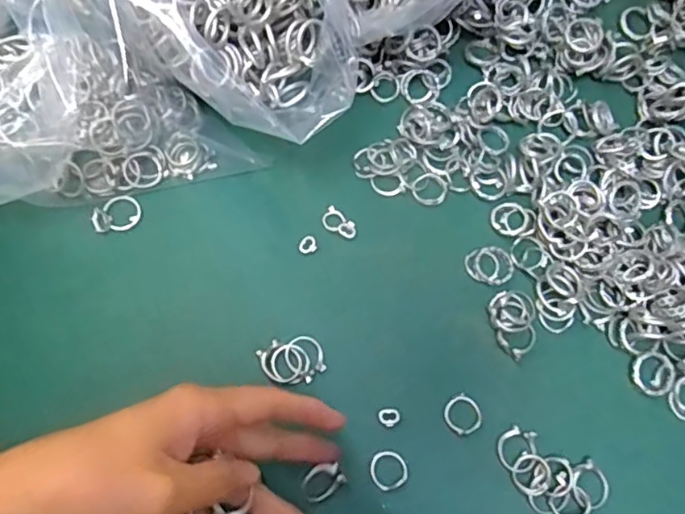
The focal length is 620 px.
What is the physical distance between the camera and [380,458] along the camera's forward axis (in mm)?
333

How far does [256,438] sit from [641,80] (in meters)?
0.333

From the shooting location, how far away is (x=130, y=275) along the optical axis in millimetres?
363

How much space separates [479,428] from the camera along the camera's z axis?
34.0 cm

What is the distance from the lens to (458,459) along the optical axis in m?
0.334

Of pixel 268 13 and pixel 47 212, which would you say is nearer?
pixel 268 13

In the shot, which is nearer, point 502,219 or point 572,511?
point 572,511

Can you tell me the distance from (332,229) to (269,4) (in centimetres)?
13.1

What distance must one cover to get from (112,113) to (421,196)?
19.2cm

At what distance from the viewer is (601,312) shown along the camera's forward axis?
0.360m

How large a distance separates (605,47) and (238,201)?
0.256m

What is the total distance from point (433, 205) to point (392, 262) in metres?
0.045

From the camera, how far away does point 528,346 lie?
1.158ft

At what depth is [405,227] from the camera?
1.238ft

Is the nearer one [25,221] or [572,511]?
[572,511]

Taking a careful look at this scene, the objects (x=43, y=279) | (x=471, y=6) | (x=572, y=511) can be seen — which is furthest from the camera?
(x=471, y=6)

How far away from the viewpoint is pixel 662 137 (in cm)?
39.4

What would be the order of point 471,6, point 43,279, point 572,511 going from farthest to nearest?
1. point 471,6
2. point 43,279
3. point 572,511

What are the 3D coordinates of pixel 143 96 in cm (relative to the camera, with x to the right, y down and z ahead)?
(-12.1, -9.8, 38.0)

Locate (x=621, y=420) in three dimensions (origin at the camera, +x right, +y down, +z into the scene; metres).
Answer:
(0.154, 0.090, 0.343)

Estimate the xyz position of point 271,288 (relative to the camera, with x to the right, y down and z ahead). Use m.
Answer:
(-0.041, 0.019, 0.362)

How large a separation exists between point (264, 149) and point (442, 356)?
169mm

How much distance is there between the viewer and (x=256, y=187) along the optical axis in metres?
0.386
